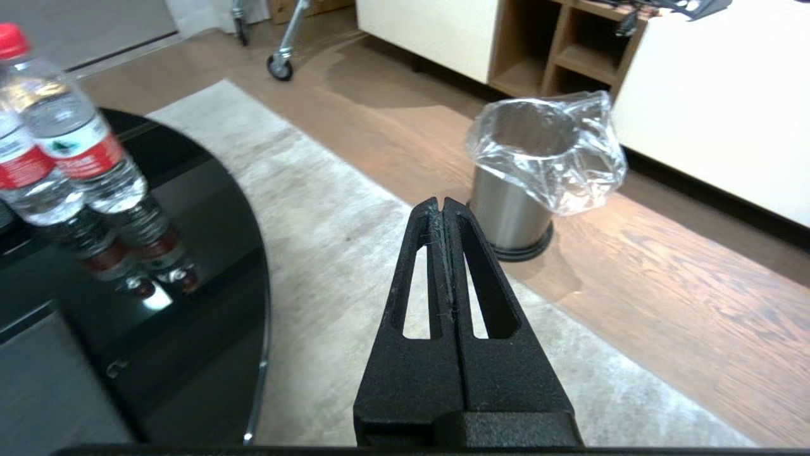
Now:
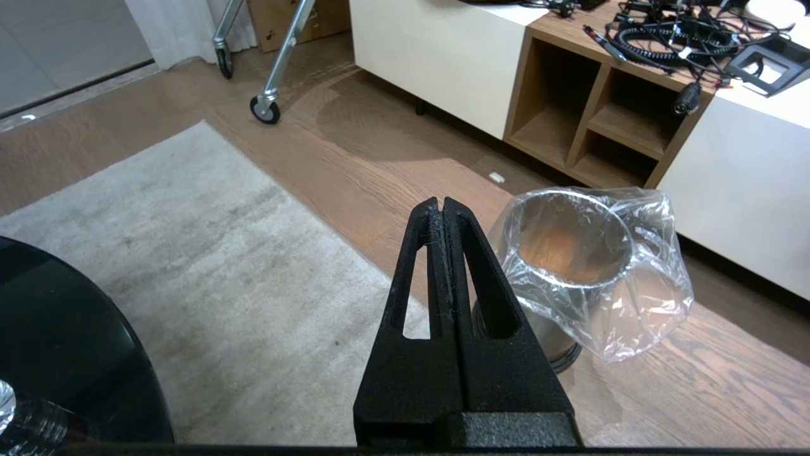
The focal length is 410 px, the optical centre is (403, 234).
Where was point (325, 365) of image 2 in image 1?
[339, 255]
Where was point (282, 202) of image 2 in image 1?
[298, 139]
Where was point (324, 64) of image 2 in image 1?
[330, 33]
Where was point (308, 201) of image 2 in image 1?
[320, 139]
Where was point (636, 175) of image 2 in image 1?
hidden
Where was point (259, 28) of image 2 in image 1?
[270, 2]
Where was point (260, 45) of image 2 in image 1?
[272, 18]
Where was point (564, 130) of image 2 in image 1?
[540, 74]
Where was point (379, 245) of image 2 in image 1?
[382, 170]
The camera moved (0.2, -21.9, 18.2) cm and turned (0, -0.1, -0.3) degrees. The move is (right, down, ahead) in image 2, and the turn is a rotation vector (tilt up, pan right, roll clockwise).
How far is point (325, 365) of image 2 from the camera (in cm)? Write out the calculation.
Same point in image 1: (339, 255)
Lens distortion: small
Corrected for the turn = (339, 255) rotated by (0, 0.1, 0.3) degrees = (340, 255)
Parallax in y = 255 - 365 = -110 px
Pixels from centre = 255 - 234 = 21 px
Depth = (focal length · move down - pixels from centre · move ahead) / parallax = (410 · (-21.9) - 21 · 18.2) / (-110) = (-8979 - 382.2) / (-110) = -9361.2 / (-110) = 85.1 cm
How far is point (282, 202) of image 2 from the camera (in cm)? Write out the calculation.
Same point in image 1: (298, 139)
Lens distortion: small
Corrected for the turn = (298, 139) rotated by (0, 0.1, 0.3) degrees = (299, 138)
Parallax in y = 138 - 202 = -64 px
Pixels from centre = 138 - 234 = -96 px
Depth = (focal length · move down - pixels from centre · move ahead) / parallax = (410 · (-21.9) - (-96) · 18.2) / (-64) = (-8979 - (-1747.2)) / (-64) = -7231.8 / (-64) = 113.0 cm
